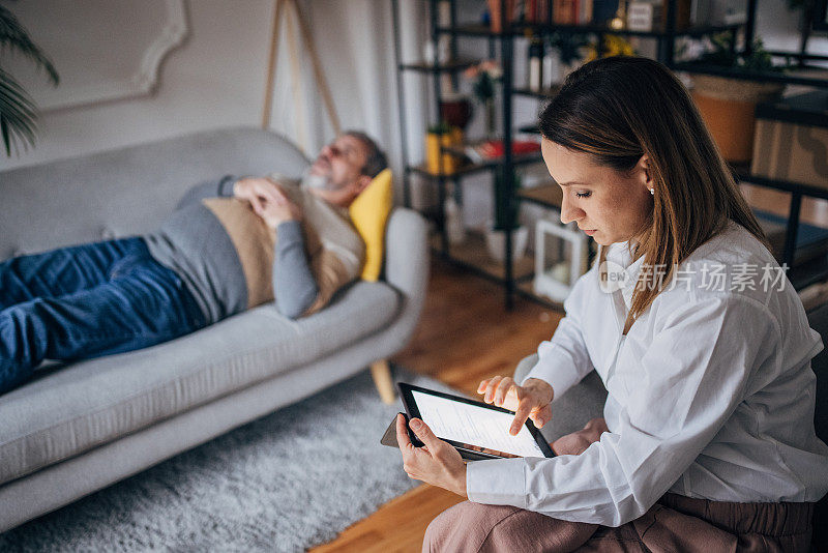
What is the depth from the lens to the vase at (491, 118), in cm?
308.5
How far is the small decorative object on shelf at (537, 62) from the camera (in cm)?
266.6
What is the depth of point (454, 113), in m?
3.148
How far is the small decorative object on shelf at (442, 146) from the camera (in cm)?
311.9
